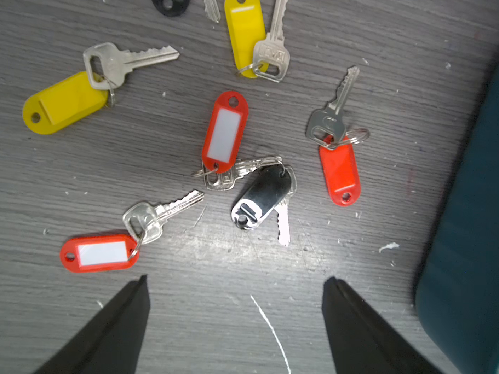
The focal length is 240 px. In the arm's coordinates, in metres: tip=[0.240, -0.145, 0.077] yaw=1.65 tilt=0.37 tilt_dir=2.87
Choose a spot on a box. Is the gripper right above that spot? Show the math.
Box: pixel (491, 214)
Spot straight below the gripper: (216, 228)
Gap right in the picture ≈ 0.154 m
Gap up in the picture ≈ 0.016 m
Picture right, in the arm's axes = (cos(yaw), sin(yaw)) = (cos(1.65), sin(1.65)) = (-0.079, 0.997)
Picture up, in the arm's axes = (-sin(yaw), cos(yaw)) = (-0.997, -0.079)
Move = gap right × picture right + gap up × picture up = 0.154 × (-0.079, 0.997) + 0.016 × (-0.997, -0.079) = (-0.028, 0.152) m
Target = tip + move = (0.240, -0.145) + (-0.028, 0.152) = (0.212, 0.007) m
Length of the move = √((-0.028)² + 0.152²) = 0.155 m
Lined up (within 0.02 m)? 0.155 ≥ 0.02, so no
